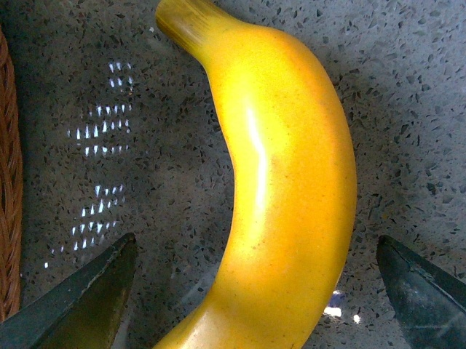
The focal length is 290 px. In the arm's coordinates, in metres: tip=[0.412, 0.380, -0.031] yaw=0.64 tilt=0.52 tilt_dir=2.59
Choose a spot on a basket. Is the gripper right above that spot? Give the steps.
Basket: at (10, 147)
Spot straight below the gripper: (255, 242)
Error right in the picture ≈ -0.104 m
Error up in the picture ≈ 0.033 m
Picture right, in the arm's axes = (cos(yaw), sin(yaw)) = (cos(0.64), sin(0.64)) = (0.802, 0.597)
Picture up, in the arm's axes = (-sin(yaw), cos(yaw)) = (-0.597, 0.802)
Move = error right * picture right + error up * picture up = -0.104 * (0.802, 0.597) + 0.033 * (-0.597, 0.802) = (-0.103, -0.036) m
New position = tip + move = (0.412, 0.380) + (-0.103, -0.036) = (0.309, 0.344) m
Length of the move = sqrt((-0.103)^2 + (-0.036)^2) = 0.109 m
Lined up (within 0.02 m)? 0.109 >= 0.02, so no
